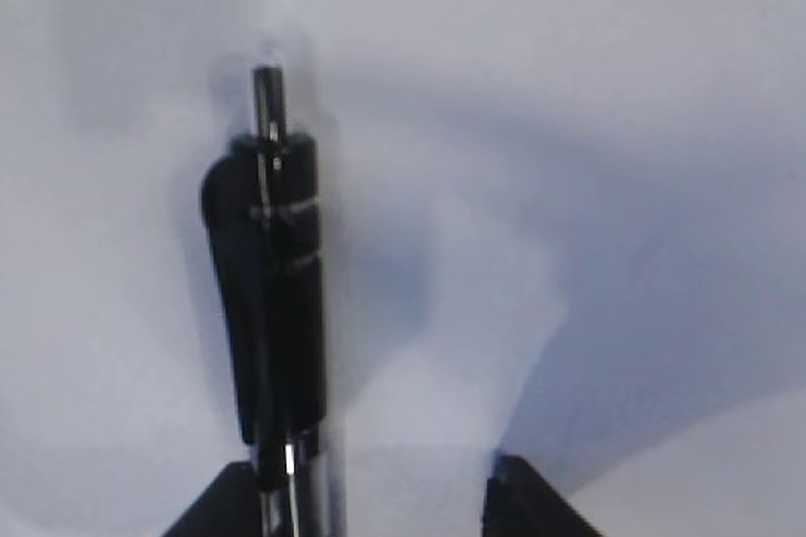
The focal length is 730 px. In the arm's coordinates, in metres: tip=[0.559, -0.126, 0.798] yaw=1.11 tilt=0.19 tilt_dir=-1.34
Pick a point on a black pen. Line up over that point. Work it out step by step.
Black pen: pixel (260, 192)
Spot straight below the gripper: (368, 470)
Gap right in the picture: about -0.014 m
Gap up in the picture: about 0.050 m
Picture right, in the arm's axes = (cos(yaw), sin(yaw)) = (cos(1.11), sin(1.11)) = (0.445, 0.896)
Picture up, in the arm's axes = (-sin(yaw), cos(yaw)) = (-0.896, 0.445)
Move = gap right * picture right + gap up * picture up = -0.014 * (0.445, 0.896) + 0.050 * (-0.896, 0.445) = (-0.051, 0.010) m
Target = tip + move = (0.559, -0.126) + (-0.051, 0.010) = (0.508, -0.116) m
Length of the move = sqrt((-0.051)^2 + 0.010^2) = 0.052 m
Lined up before moving (within 0.02 m)? 0.052 >= 0.02, so no
